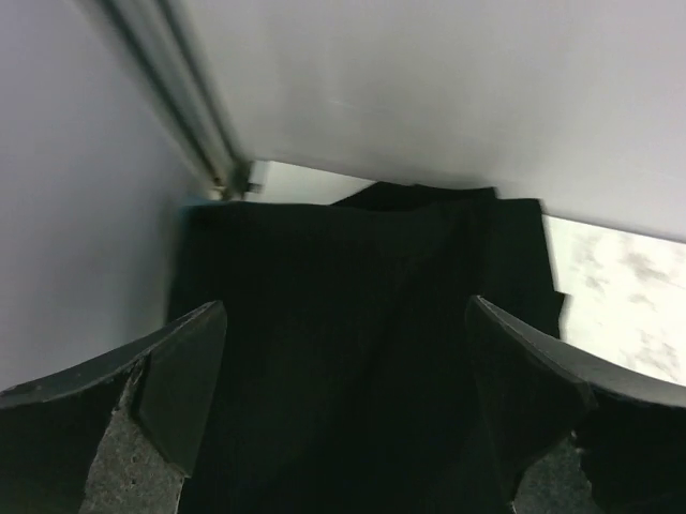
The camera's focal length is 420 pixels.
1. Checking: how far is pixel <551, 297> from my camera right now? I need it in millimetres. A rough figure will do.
292 millimeters
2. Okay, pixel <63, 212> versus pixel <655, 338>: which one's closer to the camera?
pixel <63, 212>
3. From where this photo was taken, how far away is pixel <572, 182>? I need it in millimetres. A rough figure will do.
289 millimeters
